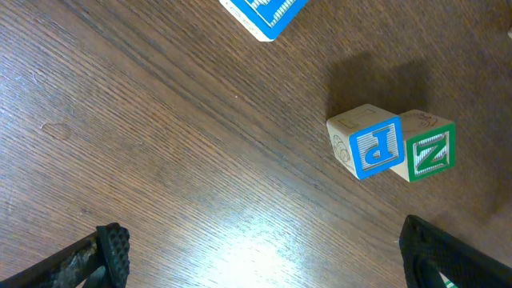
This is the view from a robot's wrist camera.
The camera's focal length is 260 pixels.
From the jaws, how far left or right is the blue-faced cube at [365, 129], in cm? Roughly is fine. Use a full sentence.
The horizontal offset in the image from the tool tip to the blue-faced cube at [365, 129] is 6 cm to the right.

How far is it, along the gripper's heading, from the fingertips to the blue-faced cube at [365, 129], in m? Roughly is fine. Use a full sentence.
Along where the gripper points, the separation between its tips and the blue-faced cube at [365, 129] is 0.06 m.

